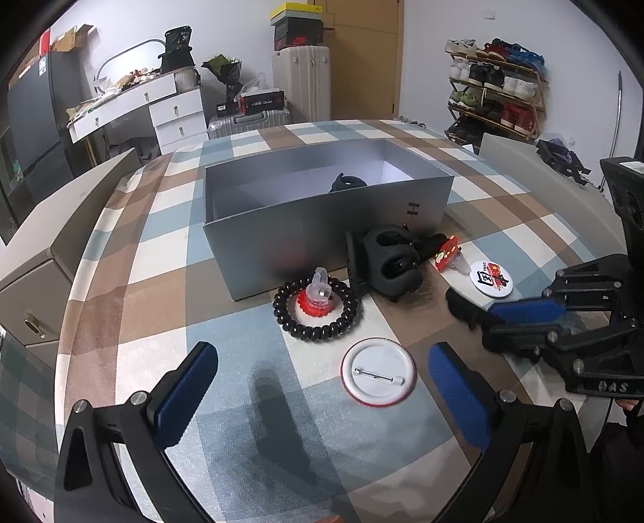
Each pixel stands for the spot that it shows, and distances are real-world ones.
Between point (215,387) and point (351,87), the distance is 2360 millimetres.
Seen from the camera, point (215,387) lies at a depth of 123 millimetres.
Point (257,85) is more remote from the camera than point (304,298) by 1077 millimetres.
The camera depth at point (273,270) is 159 millimetres.
The distance between the lens and point (333,405) is 118 millimetres.
From the lens, point (351,87) is about 1717 millimetres away.
The depth of point (168,123) is 1100 millimetres.
